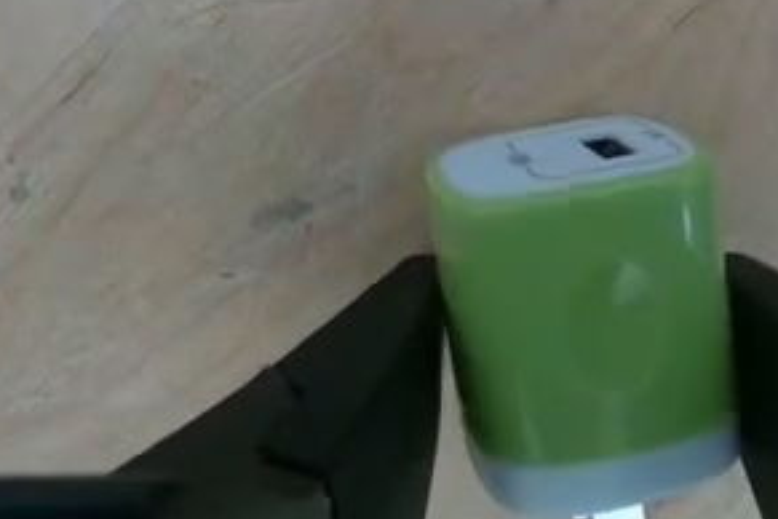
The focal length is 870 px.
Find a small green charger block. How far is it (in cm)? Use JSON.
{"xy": [570, 201], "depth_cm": 8.2}
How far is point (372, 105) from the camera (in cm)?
10.5
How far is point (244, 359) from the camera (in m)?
0.11
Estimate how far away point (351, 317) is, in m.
0.09
